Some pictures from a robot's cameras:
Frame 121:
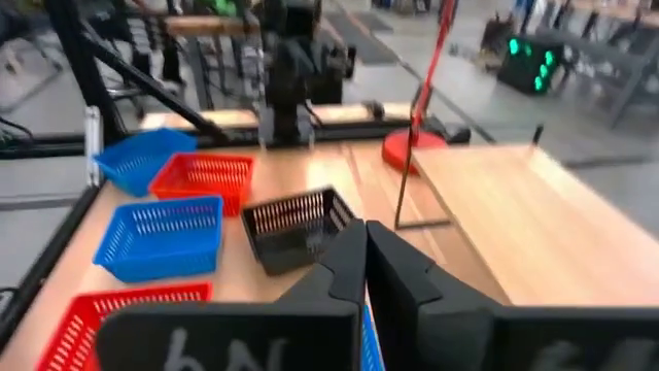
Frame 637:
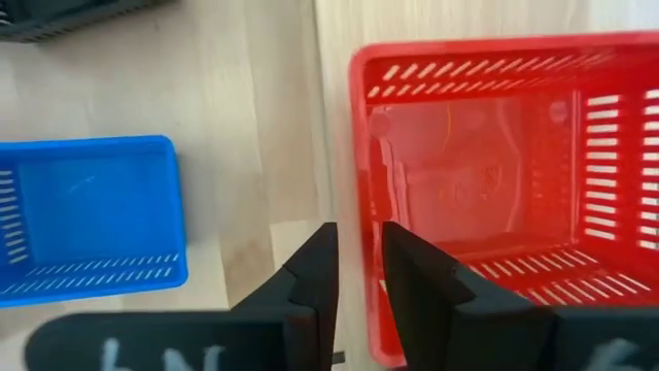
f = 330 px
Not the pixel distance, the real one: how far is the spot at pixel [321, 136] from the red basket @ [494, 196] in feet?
0.5 feet
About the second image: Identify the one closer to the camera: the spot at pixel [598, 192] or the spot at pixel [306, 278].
the spot at pixel [306, 278]
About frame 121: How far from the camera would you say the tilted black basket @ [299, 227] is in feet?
1.7 feet
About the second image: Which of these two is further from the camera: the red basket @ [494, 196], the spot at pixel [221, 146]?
the spot at pixel [221, 146]
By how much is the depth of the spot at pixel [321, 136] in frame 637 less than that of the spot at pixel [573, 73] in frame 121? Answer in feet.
10.2 feet
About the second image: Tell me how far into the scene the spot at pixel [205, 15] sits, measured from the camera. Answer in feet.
0.9 feet
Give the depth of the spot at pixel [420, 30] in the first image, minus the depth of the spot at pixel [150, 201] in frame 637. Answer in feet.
12.8 feet
